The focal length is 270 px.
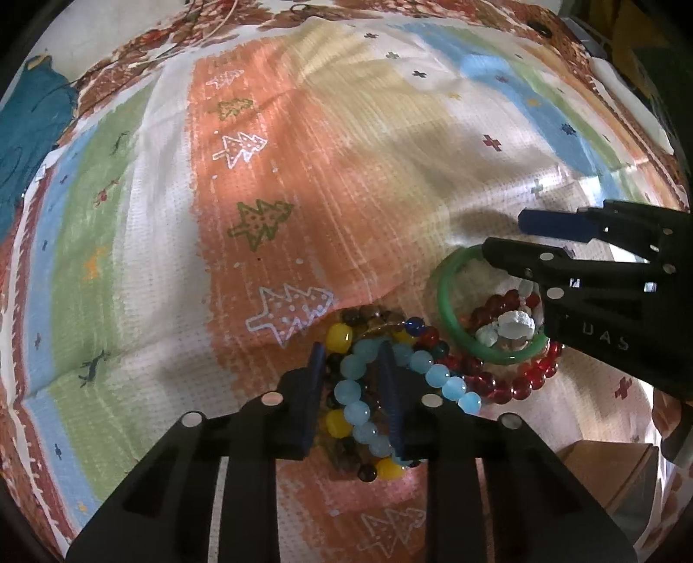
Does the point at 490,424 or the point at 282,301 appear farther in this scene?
the point at 282,301

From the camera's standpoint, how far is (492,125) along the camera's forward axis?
0.587 feet

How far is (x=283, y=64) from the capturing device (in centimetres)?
20.7

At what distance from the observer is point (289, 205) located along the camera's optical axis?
0.151 metres

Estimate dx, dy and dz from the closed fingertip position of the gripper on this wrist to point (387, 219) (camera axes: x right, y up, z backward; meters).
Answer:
(0.020, 0.071, -0.010)

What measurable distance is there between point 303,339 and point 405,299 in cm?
5.5

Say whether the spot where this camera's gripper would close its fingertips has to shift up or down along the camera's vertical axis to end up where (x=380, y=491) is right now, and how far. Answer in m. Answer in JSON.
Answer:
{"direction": "down", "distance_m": 0.068}

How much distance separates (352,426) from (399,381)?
1.69 inches

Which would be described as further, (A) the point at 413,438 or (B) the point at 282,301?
(B) the point at 282,301

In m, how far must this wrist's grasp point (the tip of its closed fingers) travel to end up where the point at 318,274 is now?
0.043

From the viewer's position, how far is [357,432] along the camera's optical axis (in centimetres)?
11.0

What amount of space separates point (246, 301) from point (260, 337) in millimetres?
19

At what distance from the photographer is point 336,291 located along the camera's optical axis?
0.125 metres

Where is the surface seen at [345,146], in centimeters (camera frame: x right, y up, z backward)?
(-0.4, 9.6, -16.5)

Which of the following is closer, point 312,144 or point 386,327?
point 386,327

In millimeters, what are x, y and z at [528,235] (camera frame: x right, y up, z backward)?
(117, 33, -146)

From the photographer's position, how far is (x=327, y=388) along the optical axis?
11.9cm

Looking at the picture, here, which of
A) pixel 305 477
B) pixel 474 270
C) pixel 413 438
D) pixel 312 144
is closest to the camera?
pixel 413 438

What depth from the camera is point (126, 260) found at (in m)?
0.134

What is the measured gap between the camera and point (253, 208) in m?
0.151

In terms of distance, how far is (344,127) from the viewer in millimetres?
172

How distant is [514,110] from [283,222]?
26.1 centimetres

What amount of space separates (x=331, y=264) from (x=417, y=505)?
0.138 meters

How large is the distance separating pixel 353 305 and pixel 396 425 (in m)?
0.067

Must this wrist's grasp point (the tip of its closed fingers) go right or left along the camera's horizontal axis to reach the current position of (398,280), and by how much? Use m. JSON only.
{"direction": "right", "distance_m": 0.024}

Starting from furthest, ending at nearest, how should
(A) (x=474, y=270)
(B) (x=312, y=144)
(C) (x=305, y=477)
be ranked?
1. (B) (x=312, y=144)
2. (A) (x=474, y=270)
3. (C) (x=305, y=477)

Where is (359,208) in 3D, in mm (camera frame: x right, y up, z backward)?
(5, 44, -147)
